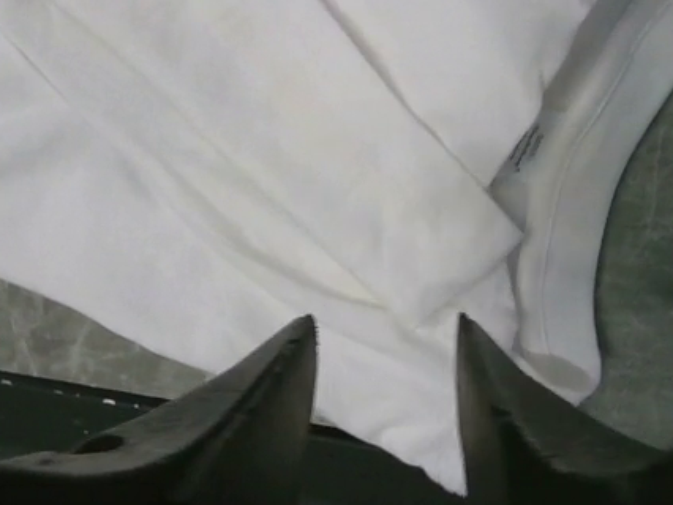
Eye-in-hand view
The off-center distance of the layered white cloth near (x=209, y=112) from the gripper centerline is 2.7 in to the left.
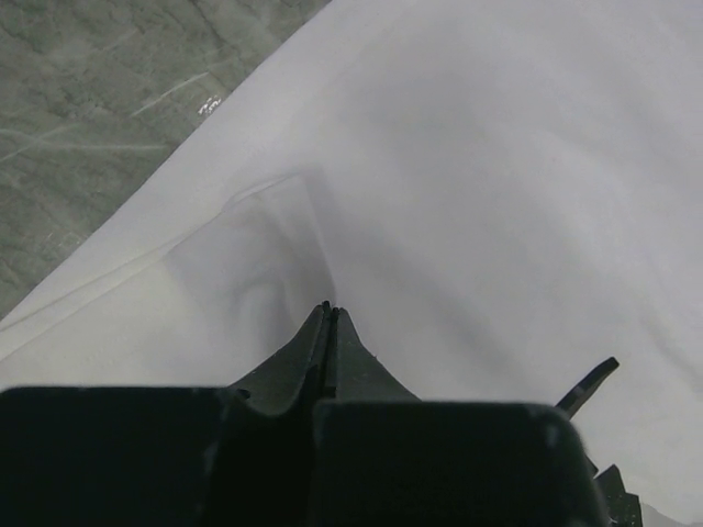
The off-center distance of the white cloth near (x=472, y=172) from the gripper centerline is 2.2 in to the right.
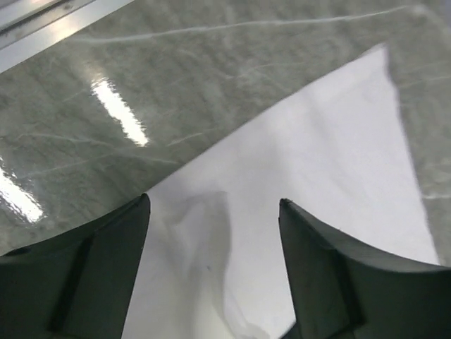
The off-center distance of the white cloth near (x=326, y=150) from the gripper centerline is 4.1 in to the right.
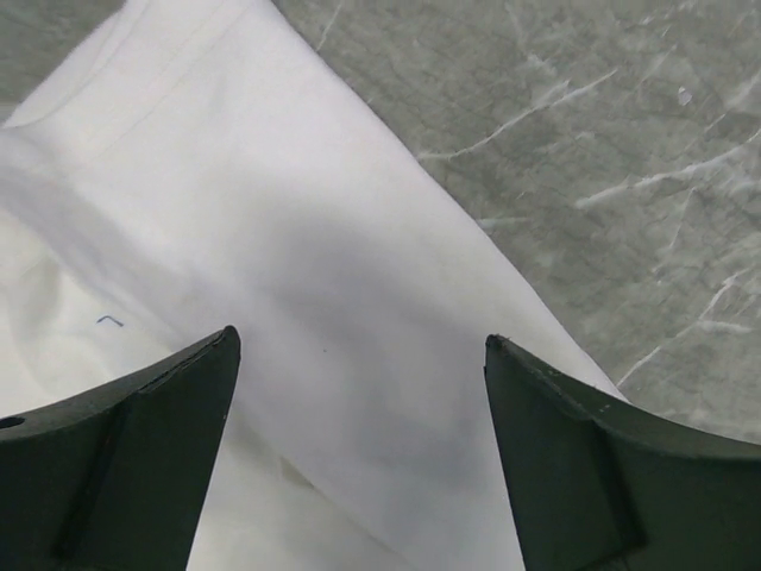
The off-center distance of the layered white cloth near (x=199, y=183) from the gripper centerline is 2.4 in to the left.
